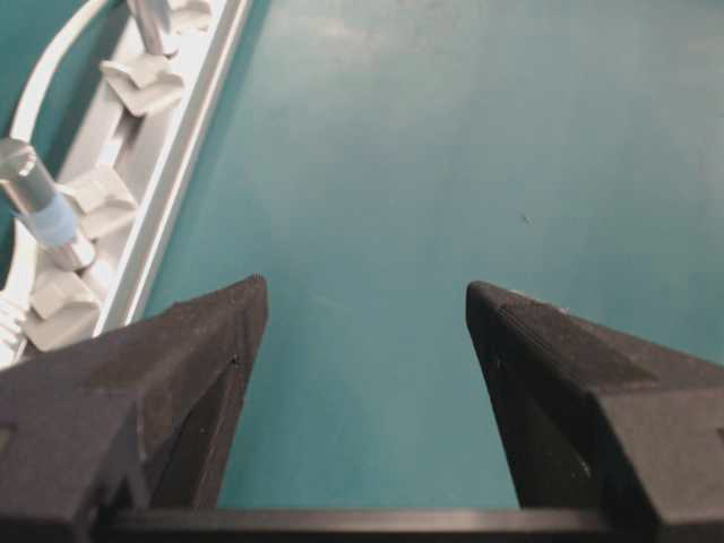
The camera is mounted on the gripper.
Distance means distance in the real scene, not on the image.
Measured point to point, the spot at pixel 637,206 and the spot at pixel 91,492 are 8.7 inches apart.
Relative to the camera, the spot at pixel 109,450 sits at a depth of 3.3 inches.
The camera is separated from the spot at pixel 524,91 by 10.7 inches.
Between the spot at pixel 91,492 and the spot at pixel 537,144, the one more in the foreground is the spot at pixel 91,492.
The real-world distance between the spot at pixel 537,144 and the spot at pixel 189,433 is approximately 7.2 inches.
